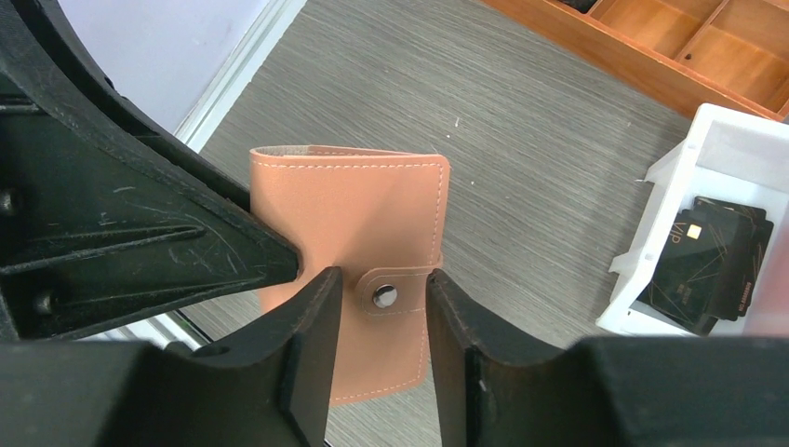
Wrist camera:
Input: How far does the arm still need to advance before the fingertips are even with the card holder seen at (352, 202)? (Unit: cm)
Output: 1.3 cm
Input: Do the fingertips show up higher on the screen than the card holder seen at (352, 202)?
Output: no
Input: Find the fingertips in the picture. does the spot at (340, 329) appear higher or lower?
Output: lower
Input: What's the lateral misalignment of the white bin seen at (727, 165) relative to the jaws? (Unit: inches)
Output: right: 11.3 in
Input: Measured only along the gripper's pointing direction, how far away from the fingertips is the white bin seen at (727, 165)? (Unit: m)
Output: 0.173 m
